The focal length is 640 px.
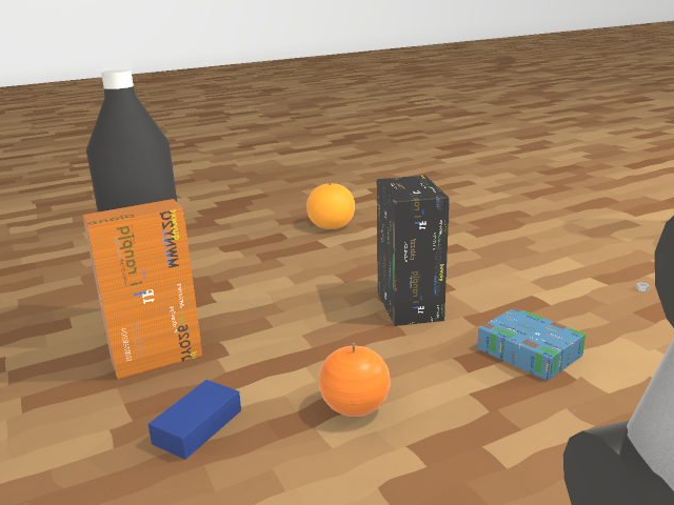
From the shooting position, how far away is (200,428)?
57.4cm

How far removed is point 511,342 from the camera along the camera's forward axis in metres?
0.680

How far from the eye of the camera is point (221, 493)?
0.524 m

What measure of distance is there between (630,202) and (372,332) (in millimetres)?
652

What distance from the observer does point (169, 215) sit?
2.120 feet

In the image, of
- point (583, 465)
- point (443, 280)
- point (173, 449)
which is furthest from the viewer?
point (443, 280)

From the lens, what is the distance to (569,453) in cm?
42.0

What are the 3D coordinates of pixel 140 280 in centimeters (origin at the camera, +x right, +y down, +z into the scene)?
(-20.5, 2.9, 65.5)

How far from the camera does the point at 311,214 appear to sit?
1.055 meters

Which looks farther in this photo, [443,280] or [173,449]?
[443,280]

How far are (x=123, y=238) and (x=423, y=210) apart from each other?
0.326m

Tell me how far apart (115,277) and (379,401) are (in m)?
0.293

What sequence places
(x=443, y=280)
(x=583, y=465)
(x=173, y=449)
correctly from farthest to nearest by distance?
(x=443, y=280) → (x=173, y=449) → (x=583, y=465)

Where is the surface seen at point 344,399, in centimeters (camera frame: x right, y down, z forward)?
(0.7, 13.5, 58.3)

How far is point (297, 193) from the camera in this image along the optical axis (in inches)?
50.19

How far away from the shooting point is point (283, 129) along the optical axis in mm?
1834

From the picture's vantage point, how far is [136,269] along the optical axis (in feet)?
2.131

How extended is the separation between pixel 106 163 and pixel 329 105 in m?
1.585

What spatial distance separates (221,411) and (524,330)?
336 millimetres

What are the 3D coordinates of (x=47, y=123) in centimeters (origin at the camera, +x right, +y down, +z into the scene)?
(-95.3, -42.5, 206.2)

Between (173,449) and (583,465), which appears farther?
(173,449)

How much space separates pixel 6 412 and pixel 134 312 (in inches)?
6.24
